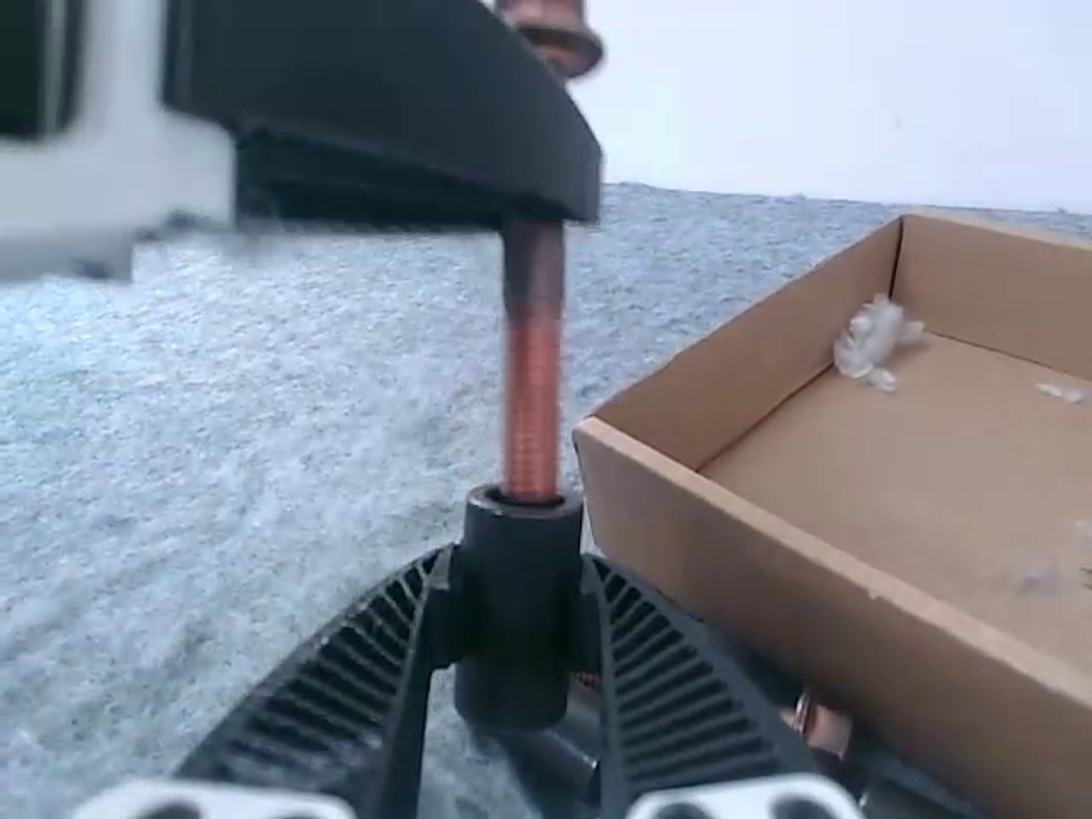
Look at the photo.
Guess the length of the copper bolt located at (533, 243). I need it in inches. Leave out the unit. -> 1.6
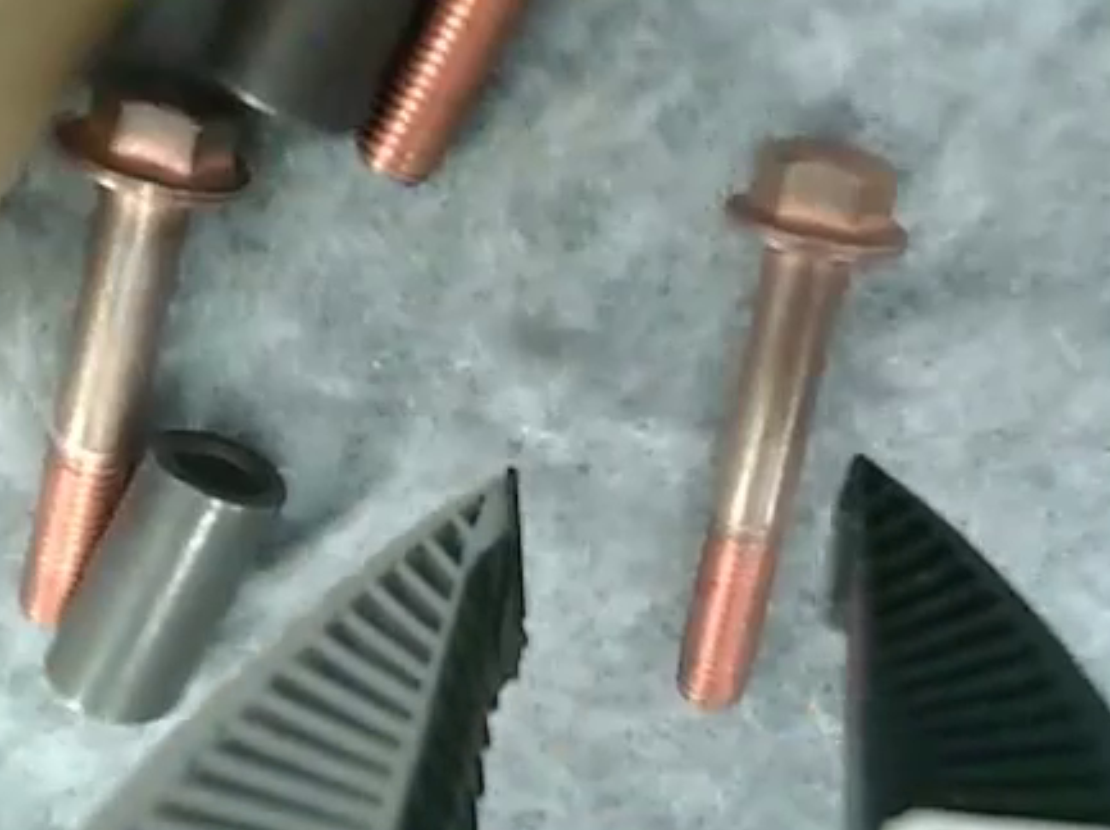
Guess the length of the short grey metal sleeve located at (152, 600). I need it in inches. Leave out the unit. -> 1.5
